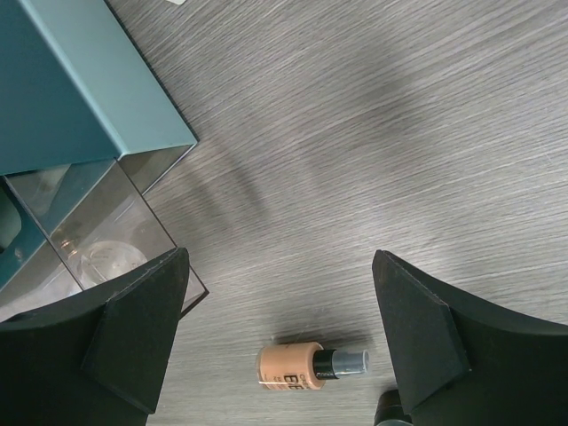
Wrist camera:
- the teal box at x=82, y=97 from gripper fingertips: 0.169 meters
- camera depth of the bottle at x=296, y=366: 0.277 meters
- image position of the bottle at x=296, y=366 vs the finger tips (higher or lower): lower
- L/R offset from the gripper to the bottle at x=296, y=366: 0.012 meters to the right
